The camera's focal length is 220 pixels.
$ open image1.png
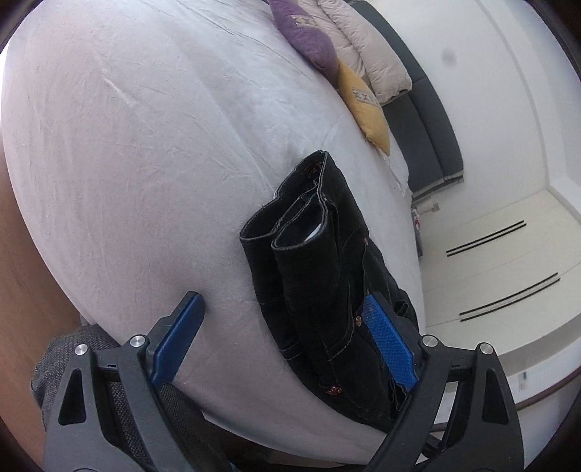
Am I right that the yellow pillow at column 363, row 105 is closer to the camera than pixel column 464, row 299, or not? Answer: yes
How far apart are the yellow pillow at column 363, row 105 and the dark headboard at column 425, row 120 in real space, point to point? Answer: 3.9 feet
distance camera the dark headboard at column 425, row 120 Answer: 4.7 feet
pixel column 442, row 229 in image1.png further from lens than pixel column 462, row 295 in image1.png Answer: yes
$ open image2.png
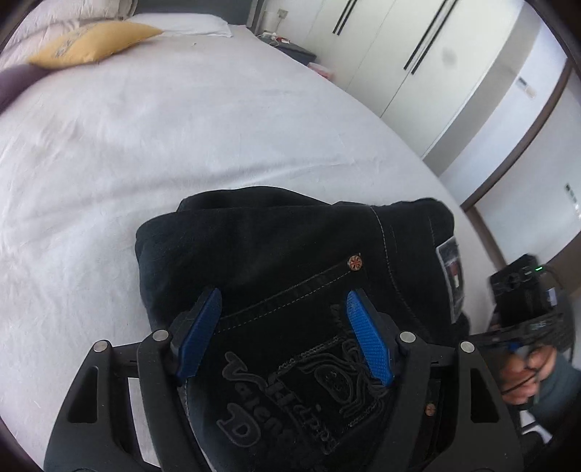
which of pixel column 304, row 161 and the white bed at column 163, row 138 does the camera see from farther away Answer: pixel column 304, row 161
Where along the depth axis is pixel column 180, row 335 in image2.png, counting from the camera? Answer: 0.2 feet
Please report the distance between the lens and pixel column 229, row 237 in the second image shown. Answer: 0.4 feet
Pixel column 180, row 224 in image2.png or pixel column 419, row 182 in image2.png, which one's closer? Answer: pixel column 180, row 224 in image2.png
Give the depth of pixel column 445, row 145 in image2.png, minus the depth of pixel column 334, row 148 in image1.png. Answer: 2.1 feet
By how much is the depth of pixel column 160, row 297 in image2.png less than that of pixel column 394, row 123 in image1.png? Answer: 4.7 feet
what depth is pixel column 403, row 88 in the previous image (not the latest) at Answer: 3.6 feet
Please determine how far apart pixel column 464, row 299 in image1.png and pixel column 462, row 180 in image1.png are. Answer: 3.9 feet
